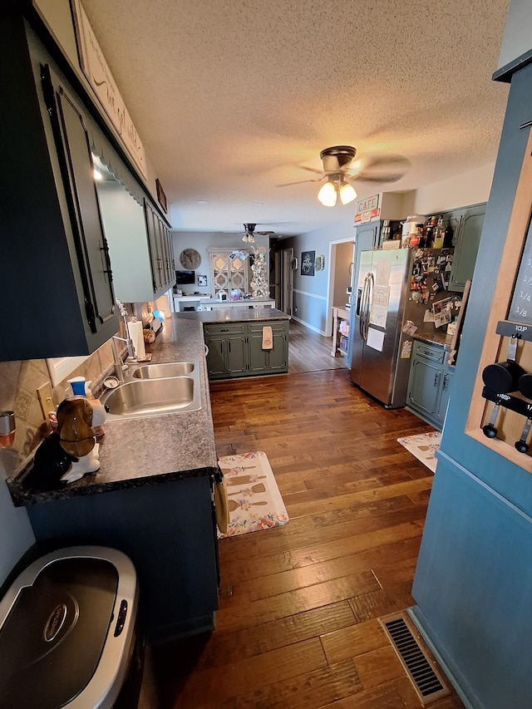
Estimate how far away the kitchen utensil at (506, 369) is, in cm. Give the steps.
Edges: (510, 338), (510, 393)
True size ≈ 17.2 cm
Size in pixels = 393 - 338 = 55 px
Focal length ≈ 290 px
Depth = focal length · true size / size in pixels = 290 · 17.2 / 55 = 90.7 cm
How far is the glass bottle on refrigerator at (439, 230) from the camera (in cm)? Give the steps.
Edges: (439, 216), (433, 248)
True size ≈ 33.4 cm
Size in pixels = √((439 - 433)² + (248 - 216)²) = 33 px
Depth = focal length · true size / size in pixels = 290 · 33.4 / 33 = 293.5 cm
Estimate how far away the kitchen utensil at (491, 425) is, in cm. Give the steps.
Edges: (495, 404), (491, 439)
True size ≈ 11.8 cm
Size in pixels = √((495 - 491)² + (439 - 404)²) = 35 px
Depth = focal length · true size / size in pixels = 290 · 11.8 / 35 = 97.8 cm
